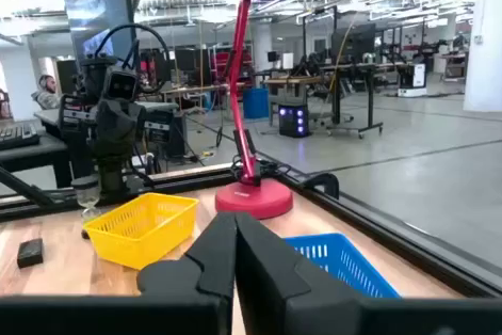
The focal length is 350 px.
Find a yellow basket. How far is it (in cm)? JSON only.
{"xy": [147, 236], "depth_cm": 46.0}
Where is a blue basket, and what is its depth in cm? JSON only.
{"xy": [329, 250], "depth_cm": 40.8}
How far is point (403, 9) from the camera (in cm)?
508.9
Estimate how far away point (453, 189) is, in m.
2.783
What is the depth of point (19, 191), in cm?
70.3
